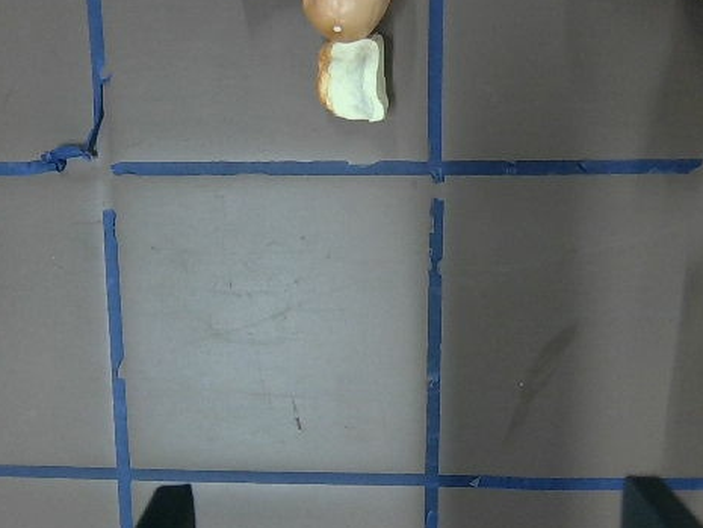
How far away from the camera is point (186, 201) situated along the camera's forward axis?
1.676ft

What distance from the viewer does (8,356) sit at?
540 millimetres

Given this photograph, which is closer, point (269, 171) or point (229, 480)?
point (269, 171)

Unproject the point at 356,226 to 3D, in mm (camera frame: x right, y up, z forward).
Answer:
(3, 28, 508)

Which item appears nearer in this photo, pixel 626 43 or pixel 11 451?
pixel 626 43

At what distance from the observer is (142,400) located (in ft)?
1.77

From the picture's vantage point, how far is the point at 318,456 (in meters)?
0.54

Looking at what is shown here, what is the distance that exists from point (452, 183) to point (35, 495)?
40.8 cm

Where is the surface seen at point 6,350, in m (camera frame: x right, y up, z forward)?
(-0.265, -0.066, 0.539)

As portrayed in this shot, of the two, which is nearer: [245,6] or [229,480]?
[245,6]

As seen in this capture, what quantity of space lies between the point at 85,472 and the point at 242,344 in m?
0.17

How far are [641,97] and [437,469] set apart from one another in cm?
30.9

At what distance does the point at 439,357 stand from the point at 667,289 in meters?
0.17

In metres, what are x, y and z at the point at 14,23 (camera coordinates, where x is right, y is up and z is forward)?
(-0.239, 0.171, 0.493)

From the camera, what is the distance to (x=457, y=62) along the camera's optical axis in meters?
0.48

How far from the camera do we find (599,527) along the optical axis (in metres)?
0.54

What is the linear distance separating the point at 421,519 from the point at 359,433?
0.09m

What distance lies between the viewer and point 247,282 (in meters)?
0.52

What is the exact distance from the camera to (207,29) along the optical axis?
0.49m

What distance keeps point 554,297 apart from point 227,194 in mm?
249

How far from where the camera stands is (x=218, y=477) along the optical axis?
0.55 m
